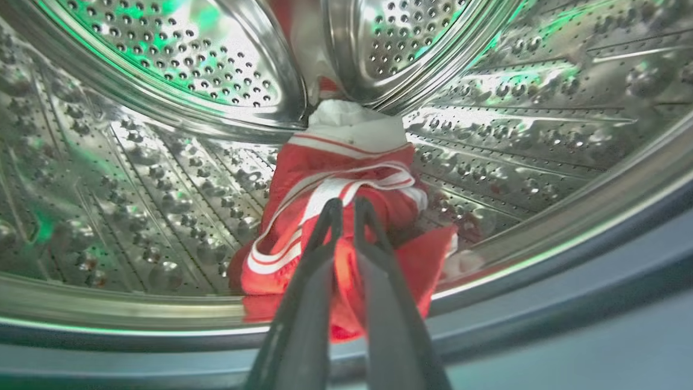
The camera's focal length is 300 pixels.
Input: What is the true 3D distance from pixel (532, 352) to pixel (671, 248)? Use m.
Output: 0.070 meters
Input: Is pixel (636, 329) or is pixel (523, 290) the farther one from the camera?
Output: pixel (523, 290)
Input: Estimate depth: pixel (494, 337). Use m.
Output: 0.145 meters
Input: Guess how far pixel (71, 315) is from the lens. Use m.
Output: 0.145 meters
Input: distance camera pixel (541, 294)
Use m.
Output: 0.139 meters
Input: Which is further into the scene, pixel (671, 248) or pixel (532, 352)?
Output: pixel (532, 352)
